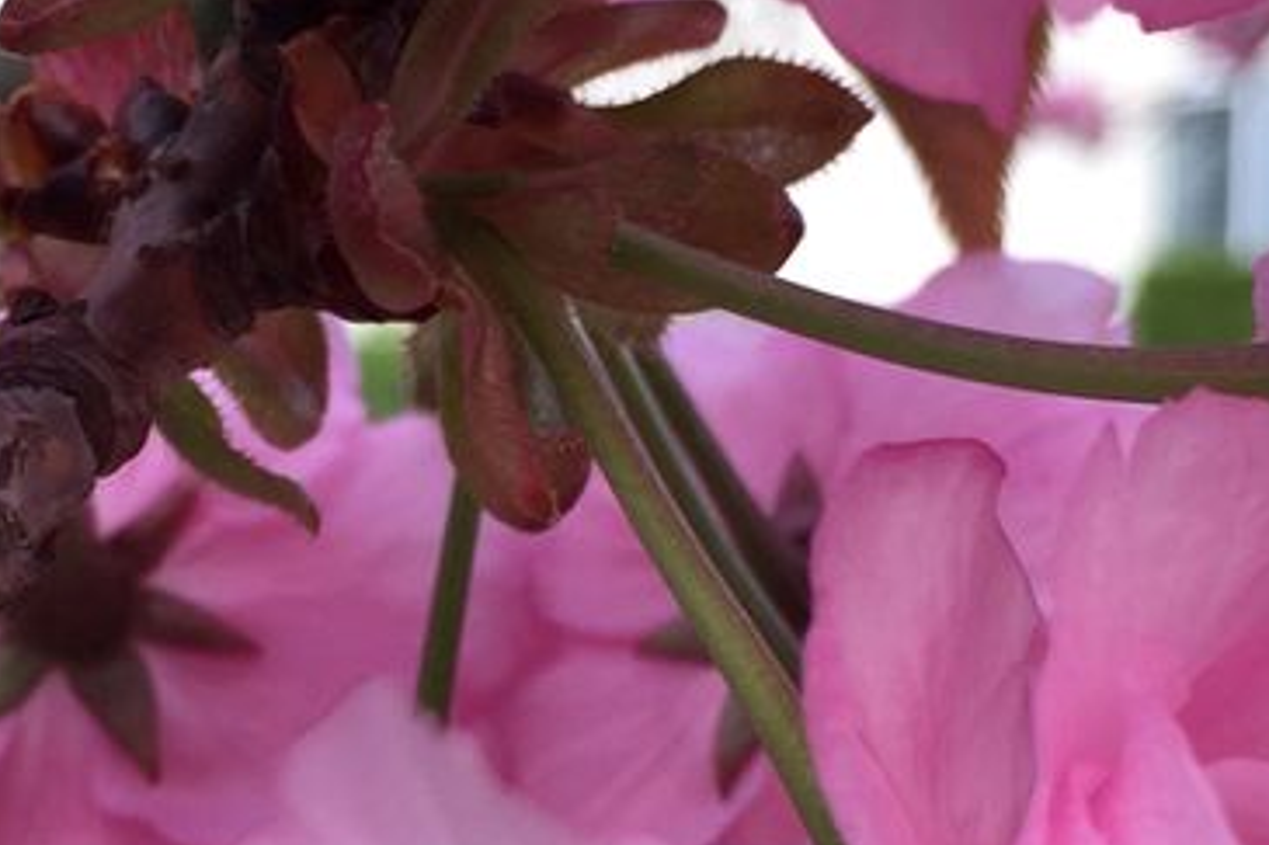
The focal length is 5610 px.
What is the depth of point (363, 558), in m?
0.28
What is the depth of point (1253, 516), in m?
0.24
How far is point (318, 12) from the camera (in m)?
0.25
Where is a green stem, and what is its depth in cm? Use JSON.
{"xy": [1058, 366], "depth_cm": 25.1}
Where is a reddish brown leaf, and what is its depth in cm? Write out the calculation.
Position in the image: (637, 196)
Endpoints: (471, 217), (797, 210)
Size in pixels = √((797 - 471)² + (217 - 210)²) = 326 px
Physical size ≈ 1.5 cm
Distance = focal length × physical size / size in pixels = 5610 × 1.5 / 326 = 25.8 cm
